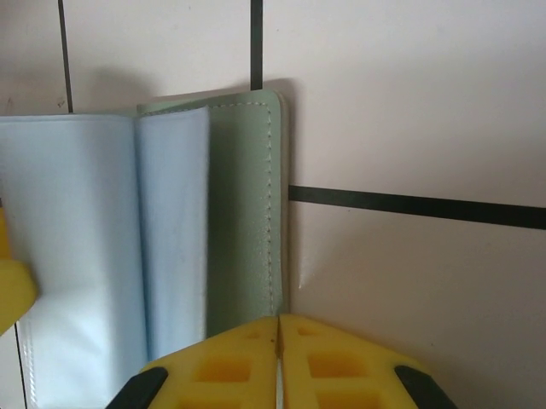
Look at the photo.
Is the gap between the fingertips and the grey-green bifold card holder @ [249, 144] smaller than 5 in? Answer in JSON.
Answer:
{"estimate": true}
